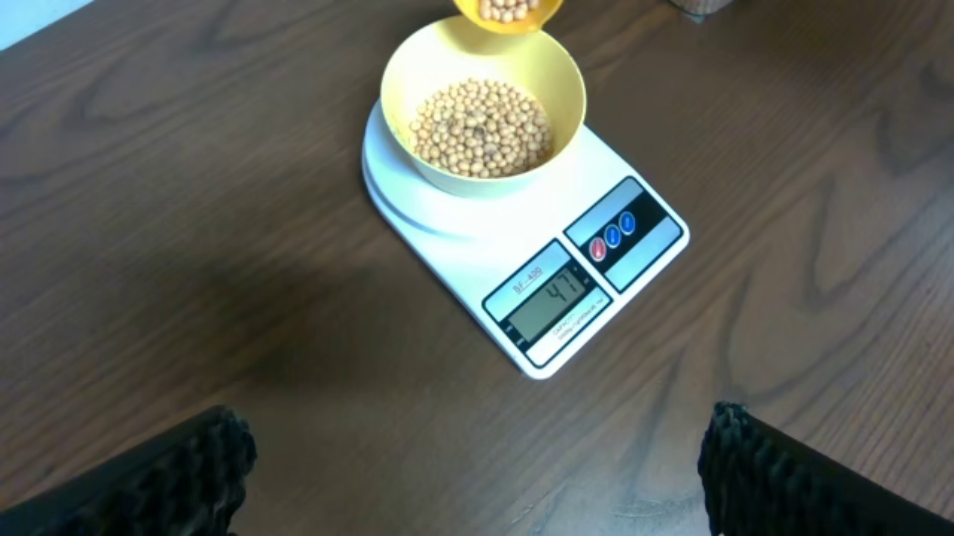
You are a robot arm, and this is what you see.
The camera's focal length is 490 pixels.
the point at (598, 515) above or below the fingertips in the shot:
below
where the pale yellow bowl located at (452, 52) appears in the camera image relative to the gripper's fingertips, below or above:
above
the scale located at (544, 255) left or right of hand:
right
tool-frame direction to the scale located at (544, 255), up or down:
down
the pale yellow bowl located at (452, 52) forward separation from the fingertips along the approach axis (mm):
270
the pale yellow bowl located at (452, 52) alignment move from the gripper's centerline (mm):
left by 18, up by 60
